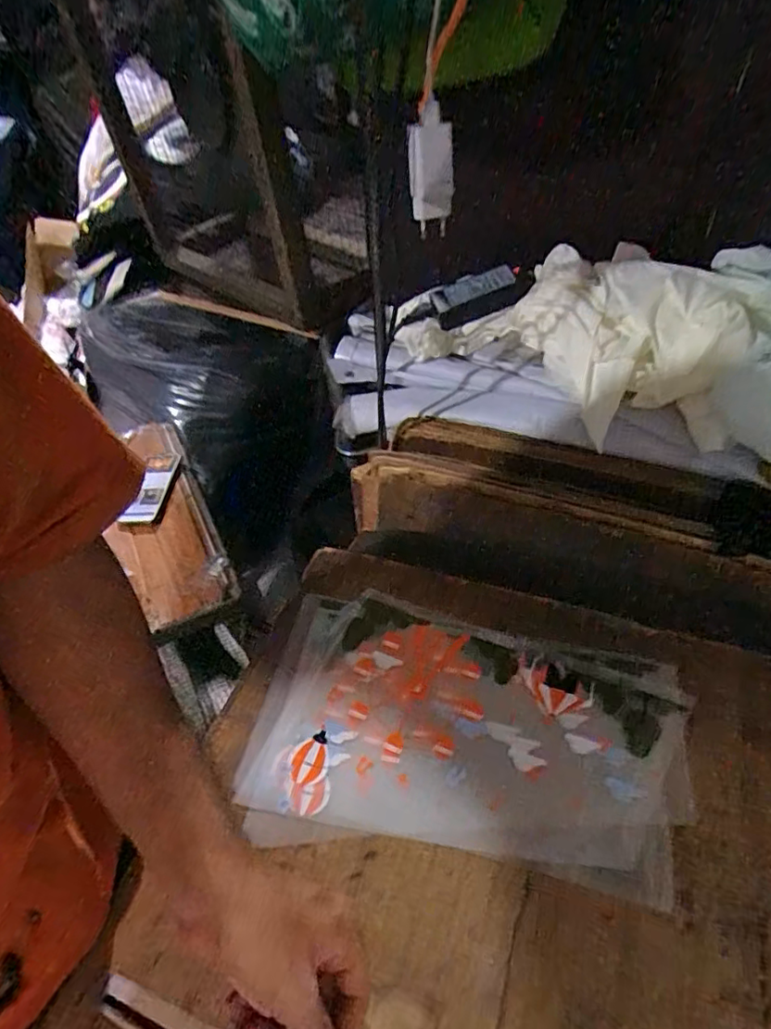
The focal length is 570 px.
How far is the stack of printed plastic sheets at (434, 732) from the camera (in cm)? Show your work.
Edges: (250, 732), (693, 805)
True size ≈ 40.2 cm
Size in pixels = sqrt((693 - 250)^2 + (805 - 732)^2) = 449 px
Depth = focal length * true size / size in pixels = 570 * 40.2 / 449 = 51.0 cm
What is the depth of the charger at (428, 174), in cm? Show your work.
Edges: (436, 100), (441, 235)
True size ≈ 11.6 cm
Size in pixels = sqrt((441 - 436)^2 + (235 - 100)^2) = 135 px
Depth = focal length * true size / size in pixels = 570 * 11.6 / 135 = 49.0 cm
